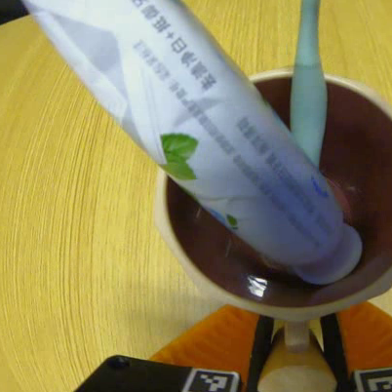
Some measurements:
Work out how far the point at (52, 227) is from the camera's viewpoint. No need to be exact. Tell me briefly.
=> The distance from the camera to the point at (52, 227) is 285 mm.
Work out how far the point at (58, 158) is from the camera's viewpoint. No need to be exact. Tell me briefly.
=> The distance from the camera to the point at (58, 158) is 309 mm.
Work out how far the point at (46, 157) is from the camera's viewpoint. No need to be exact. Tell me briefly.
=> The distance from the camera to the point at (46, 157) is 314 mm.
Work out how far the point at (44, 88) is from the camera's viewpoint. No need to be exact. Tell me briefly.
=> The distance from the camera to the point at (44, 88) is 355 mm.
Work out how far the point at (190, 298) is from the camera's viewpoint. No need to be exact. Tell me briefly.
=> The distance from the camera to the point at (190, 298) is 236 mm.
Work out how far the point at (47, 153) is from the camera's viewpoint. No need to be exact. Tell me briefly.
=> The distance from the camera to the point at (47, 153) is 315 mm.
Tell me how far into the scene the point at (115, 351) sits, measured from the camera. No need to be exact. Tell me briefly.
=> Measured from the camera, the point at (115, 351) is 236 mm away.
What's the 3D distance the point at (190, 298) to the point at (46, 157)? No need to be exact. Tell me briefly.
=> A string stretched from the point at (190, 298) to the point at (46, 157) would measure 220 mm.
